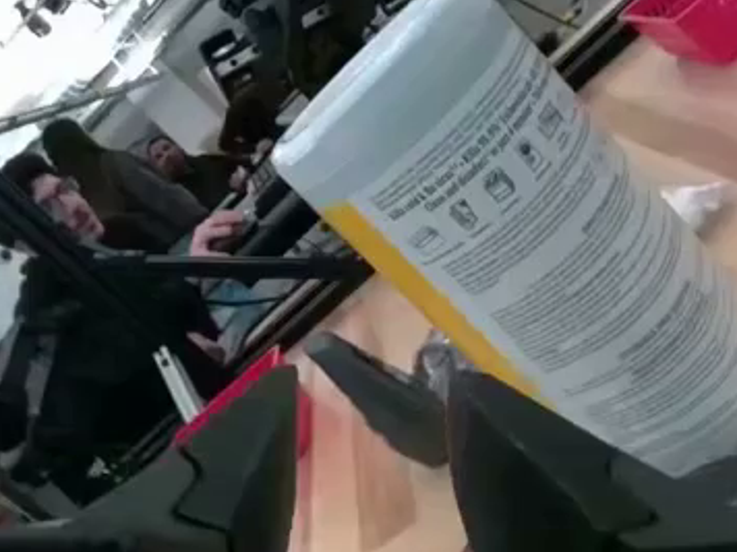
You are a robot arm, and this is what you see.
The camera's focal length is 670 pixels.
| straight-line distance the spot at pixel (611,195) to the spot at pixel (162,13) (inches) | 180 |
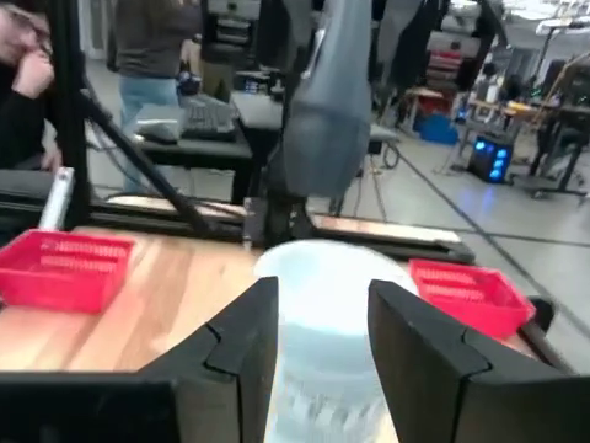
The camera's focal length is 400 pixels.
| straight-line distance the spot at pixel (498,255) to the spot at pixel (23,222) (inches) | 119 |
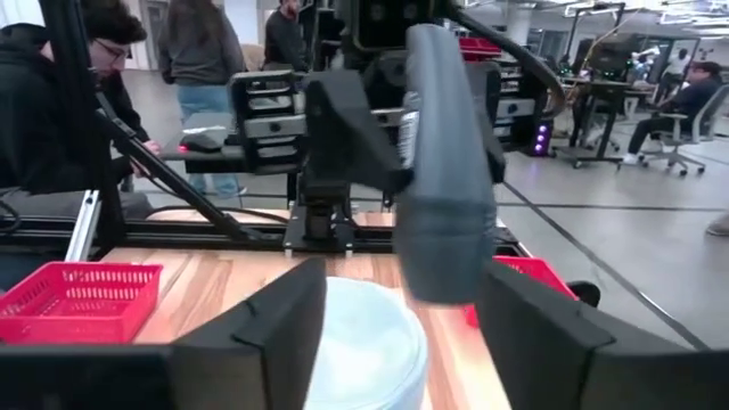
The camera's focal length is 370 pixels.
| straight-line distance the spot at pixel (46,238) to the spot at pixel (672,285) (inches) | 116 |
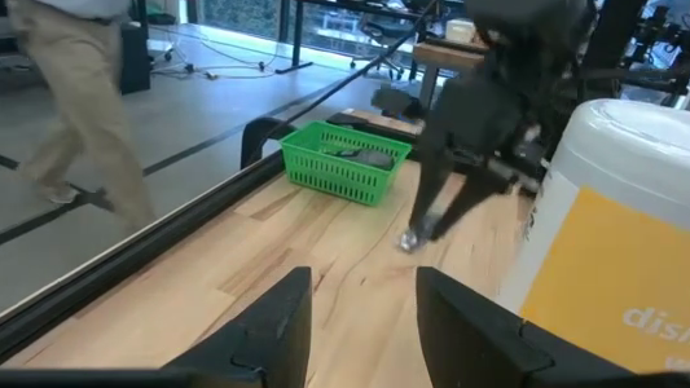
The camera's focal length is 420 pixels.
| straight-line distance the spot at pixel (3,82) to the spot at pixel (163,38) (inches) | 68 |
